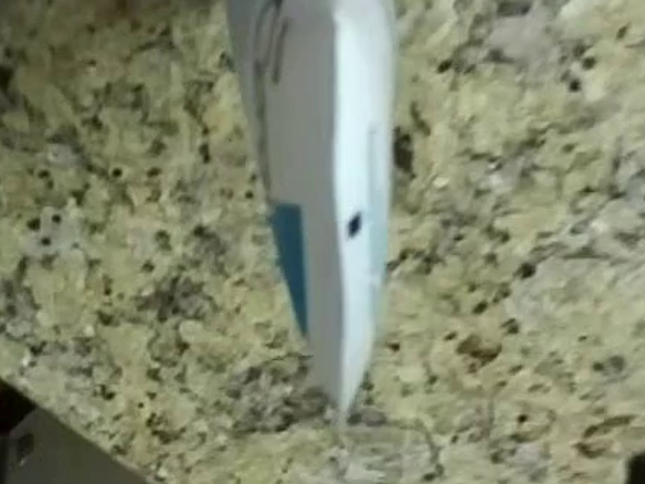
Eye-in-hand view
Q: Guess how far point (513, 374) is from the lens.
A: 39.5 cm
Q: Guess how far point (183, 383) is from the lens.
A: 39.0 cm
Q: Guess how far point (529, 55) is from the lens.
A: 33.7 cm
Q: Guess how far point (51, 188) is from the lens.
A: 34.8 cm
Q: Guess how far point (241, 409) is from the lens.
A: 39.8 cm
